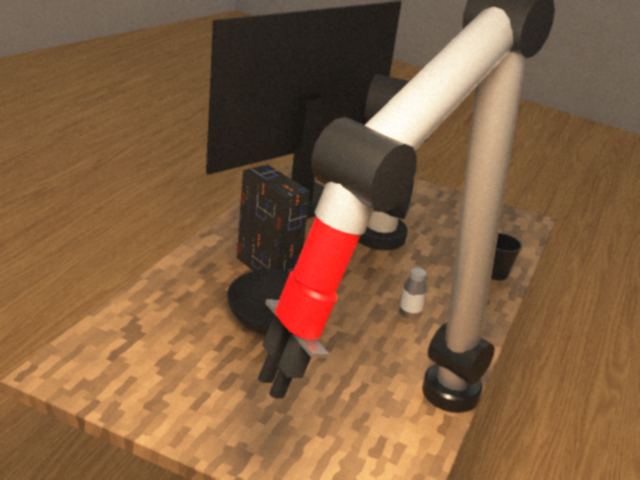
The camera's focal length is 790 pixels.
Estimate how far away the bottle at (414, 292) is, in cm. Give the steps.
True size ≈ 10.5 cm
Edge pixels: (409, 318), (419, 268)
Apparent size = √((419 − 409)² + (318 − 268)²) = 51 px
Distance = focal length × true size / apparent size = 790 × 10.5 / 51 = 162.6 cm
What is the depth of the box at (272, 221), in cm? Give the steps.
True size ≈ 20.1 cm
Edge pixels: (269, 268), (277, 170)
Apparent size = √((277 − 269)² + (268 − 170)²) = 98 px
Distance = focal length × true size / apparent size = 790 × 20.1 / 98 = 162.0 cm
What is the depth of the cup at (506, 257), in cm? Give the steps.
True size ≈ 10.0 cm
Edge pixels: (503, 279), (510, 235)
Apparent size = √((510 − 503)² + (279 − 235)²) = 45 px
Distance = focal length × true size / apparent size = 790 × 10.0 / 45 = 175.6 cm
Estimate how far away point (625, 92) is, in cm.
469.8
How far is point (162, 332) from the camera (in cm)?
144.1
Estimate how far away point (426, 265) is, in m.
1.76
